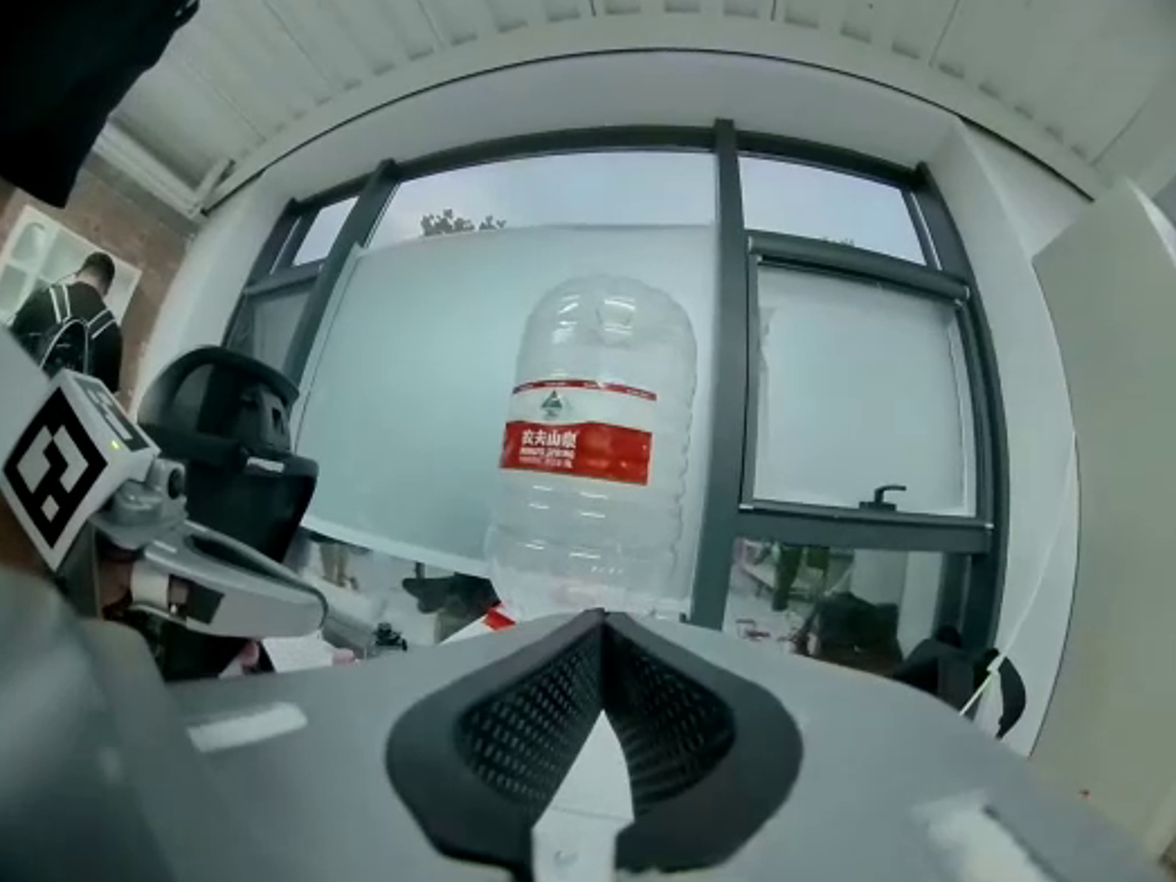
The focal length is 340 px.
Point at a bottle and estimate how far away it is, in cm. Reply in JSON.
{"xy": [588, 451], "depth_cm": 32.3}
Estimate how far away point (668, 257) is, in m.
0.996
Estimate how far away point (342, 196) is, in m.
1.394
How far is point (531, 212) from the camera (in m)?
1.122
